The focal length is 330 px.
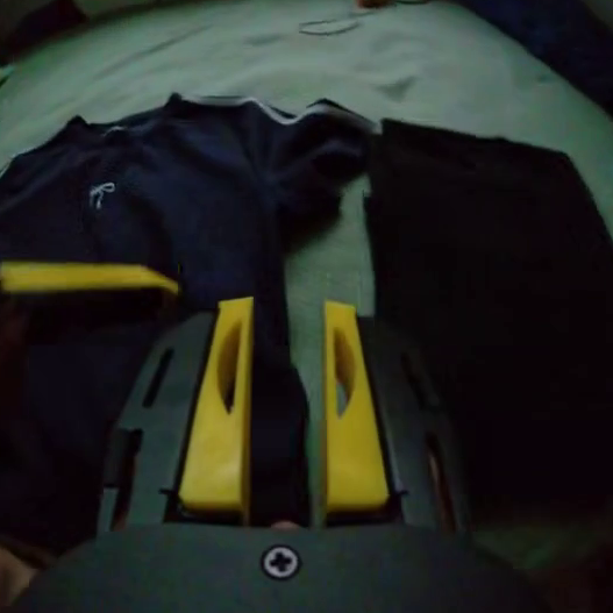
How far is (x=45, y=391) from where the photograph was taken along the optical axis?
9.85 inches

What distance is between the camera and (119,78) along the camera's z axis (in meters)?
0.564

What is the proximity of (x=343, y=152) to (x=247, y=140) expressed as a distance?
0.123 meters

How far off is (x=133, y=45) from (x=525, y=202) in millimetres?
1045

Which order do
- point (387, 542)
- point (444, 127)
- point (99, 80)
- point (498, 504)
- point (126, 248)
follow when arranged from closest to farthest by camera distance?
1. point (387, 542)
2. point (498, 504)
3. point (126, 248)
4. point (444, 127)
5. point (99, 80)

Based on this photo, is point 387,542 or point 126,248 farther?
point 126,248

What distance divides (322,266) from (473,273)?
0.140 metres

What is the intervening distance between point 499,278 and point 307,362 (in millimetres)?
189

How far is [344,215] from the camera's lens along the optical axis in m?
0.339

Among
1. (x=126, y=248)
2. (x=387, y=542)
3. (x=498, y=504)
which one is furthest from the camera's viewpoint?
(x=126, y=248)

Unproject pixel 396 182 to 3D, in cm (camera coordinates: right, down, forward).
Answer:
(9.2, -12.7, 31.4)

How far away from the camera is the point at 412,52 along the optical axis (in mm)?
578

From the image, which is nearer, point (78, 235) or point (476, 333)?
point (476, 333)

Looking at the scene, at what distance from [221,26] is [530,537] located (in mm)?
1204

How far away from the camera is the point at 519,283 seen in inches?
10.46

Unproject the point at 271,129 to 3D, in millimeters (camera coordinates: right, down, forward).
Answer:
(-43, -228, 386)

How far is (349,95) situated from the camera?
464 millimetres

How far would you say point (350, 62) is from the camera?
53.8 cm

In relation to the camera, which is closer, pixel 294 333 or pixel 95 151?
pixel 294 333

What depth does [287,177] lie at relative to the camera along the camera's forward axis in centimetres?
32.4

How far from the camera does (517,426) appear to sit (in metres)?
0.220

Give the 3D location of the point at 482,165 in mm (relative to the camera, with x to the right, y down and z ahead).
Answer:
(206, -164, 332)
